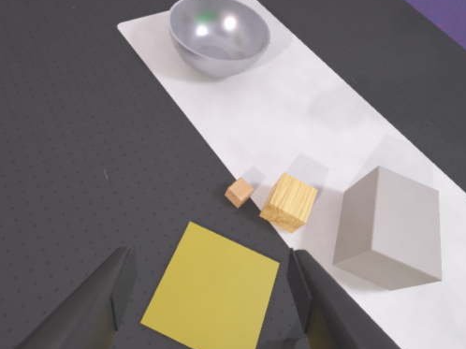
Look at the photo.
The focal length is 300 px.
The axial distance from the jaws to the tile at x=213, y=297 is 109 millimetres.
To point straight at the tile at x=213, y=297, the robot's hand shifts in its camera picture down.
The gripper's vertical error to the bowl at x=217, y=35, expressed in its own frame, is 96 millimetres up.
The side of the gripper that the block at x=288, y=203 is on is the right.
The gap between the jaw tips and the box at x=390, y=231 is about 212 millimetres.
Relative to the fingertips, the closer of point x=73, y=102 and the cube at x=239, y=192 is the cube at x=239, y=192.
